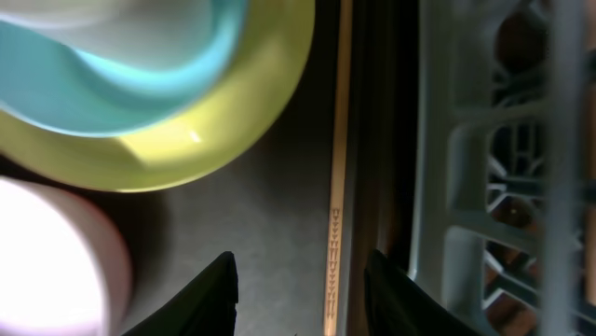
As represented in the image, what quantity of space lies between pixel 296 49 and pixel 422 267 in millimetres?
121

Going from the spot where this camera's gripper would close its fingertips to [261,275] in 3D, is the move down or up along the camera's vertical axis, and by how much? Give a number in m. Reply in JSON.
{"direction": "down", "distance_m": 0.028}

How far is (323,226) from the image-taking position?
0.572ft

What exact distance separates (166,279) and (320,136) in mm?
119

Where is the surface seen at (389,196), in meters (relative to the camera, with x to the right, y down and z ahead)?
(0.055, 0.017, 0.176)

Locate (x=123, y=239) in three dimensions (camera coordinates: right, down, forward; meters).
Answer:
(-0.096, 0.041, 0.168)

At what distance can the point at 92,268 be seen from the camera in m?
0.125

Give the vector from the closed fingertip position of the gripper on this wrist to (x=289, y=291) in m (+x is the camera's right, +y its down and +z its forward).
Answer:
(-0.003, 0.037, 0.079)

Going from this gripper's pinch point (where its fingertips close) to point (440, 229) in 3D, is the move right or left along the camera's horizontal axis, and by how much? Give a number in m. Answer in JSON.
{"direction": "right", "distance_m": 0.061}

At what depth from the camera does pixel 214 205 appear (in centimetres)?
17.1

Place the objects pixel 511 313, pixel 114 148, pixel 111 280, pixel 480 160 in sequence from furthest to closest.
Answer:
pixel 511 313
pixel 114 148
pixel 111 280
pixel 480 160

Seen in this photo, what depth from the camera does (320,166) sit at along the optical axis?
17.4 cm

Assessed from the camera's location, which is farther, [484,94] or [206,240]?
[206,240]

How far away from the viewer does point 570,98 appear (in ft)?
0.258

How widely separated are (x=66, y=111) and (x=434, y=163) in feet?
0.531

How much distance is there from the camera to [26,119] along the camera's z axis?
115 mm

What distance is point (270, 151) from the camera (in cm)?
17.2

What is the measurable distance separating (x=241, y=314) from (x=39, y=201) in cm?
11.4

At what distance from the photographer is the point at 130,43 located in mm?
107

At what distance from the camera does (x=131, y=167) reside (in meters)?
0.158

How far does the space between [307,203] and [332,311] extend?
0.211 feet

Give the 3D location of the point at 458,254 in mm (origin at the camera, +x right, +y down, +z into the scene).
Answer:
(65, 35, 120)

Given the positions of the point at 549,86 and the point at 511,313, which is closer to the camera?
the point at 549,86

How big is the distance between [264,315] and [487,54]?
170 millimetres

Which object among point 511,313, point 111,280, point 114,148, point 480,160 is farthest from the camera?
point 511,313

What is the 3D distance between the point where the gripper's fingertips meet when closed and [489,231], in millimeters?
74

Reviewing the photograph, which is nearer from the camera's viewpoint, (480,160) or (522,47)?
(480,160)
